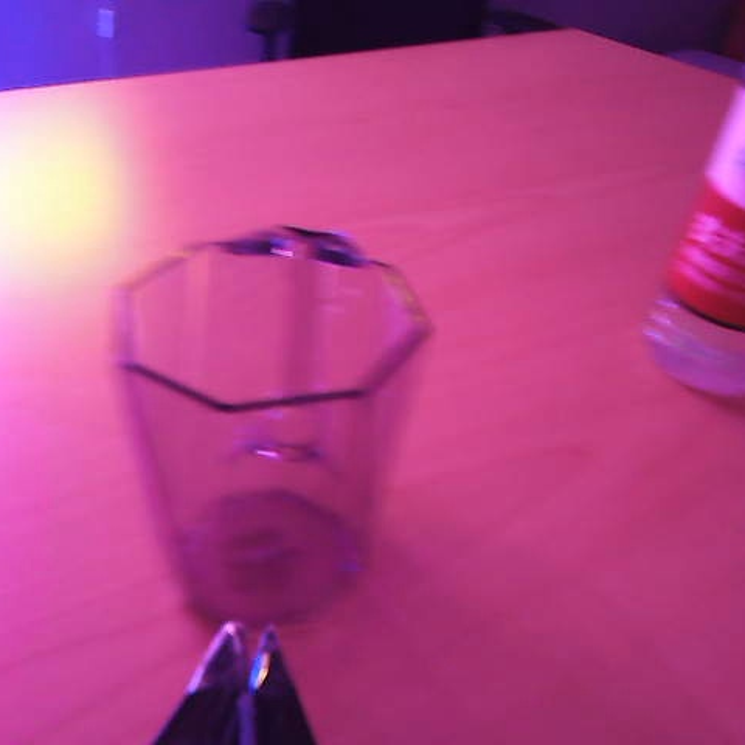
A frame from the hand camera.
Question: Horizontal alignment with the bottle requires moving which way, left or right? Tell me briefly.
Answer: Going by the photo, right.

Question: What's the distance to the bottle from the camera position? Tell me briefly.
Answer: 0.29 metres or so.

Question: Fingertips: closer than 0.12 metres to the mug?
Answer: Yes.

